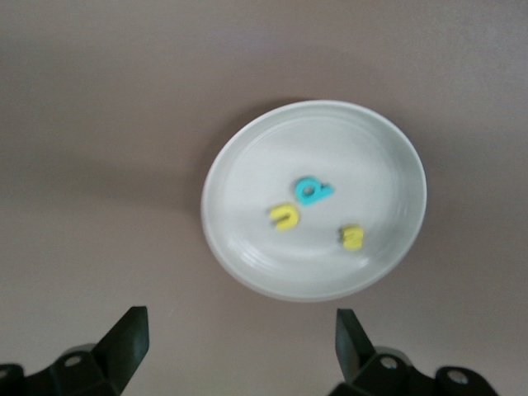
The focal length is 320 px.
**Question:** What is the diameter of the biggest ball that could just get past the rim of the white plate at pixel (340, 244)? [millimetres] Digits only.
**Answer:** 191

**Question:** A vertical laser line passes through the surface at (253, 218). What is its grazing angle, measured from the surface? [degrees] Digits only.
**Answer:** 85

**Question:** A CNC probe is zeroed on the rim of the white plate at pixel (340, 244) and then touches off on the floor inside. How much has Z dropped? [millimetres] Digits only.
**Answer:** 21

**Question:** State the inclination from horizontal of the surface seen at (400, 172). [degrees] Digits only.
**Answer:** 34

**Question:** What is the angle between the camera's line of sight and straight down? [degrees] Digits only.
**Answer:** 25

